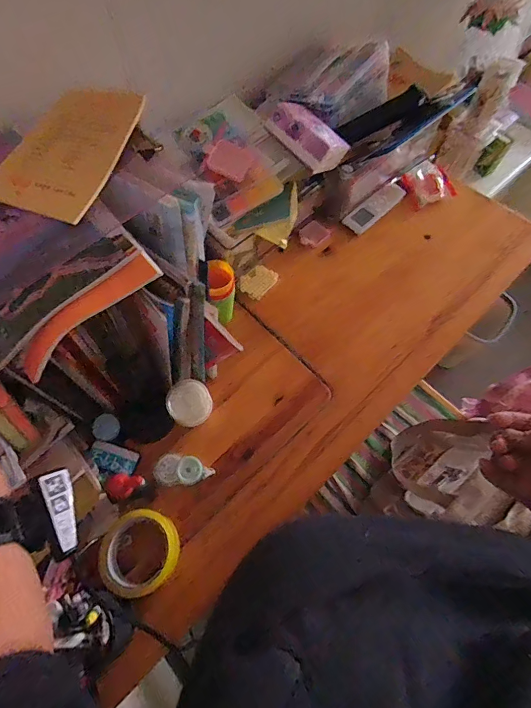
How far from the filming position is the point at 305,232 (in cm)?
80.9

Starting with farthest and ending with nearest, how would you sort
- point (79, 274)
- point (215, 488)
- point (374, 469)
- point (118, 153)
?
1. point (374, 469)
2. point (215, 488)
3. point (118, 153)
4. point (79, 274)

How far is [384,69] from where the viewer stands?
67.0 centimetres

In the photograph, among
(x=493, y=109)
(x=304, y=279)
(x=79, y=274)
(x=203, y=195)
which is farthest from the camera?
(x=493, y=109)

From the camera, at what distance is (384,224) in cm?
81.7

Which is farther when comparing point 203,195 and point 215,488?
point 215,488

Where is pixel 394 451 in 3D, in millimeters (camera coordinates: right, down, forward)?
(291, 218, 892)

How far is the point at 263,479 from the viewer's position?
0.612m

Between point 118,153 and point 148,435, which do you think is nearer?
point 118,153

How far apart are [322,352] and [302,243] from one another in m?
0.237

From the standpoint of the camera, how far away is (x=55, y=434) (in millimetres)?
507

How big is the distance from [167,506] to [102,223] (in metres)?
0.404

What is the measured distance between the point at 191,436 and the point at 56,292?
0.331 meters

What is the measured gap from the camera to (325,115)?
0.648 m

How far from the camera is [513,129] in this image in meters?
1.483

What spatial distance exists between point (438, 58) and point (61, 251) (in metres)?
1.314

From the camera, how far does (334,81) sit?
64.5 centimetres

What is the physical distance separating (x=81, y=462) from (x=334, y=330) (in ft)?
1.629

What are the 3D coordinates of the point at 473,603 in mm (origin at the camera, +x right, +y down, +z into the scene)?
(109, 131, 214)

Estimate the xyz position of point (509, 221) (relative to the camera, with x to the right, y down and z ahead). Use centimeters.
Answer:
(57.9, -31.5, 90.5)

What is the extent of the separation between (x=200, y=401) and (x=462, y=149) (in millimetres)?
1157

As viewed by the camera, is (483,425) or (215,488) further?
(483,425)

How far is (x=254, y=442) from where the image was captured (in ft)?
2.057
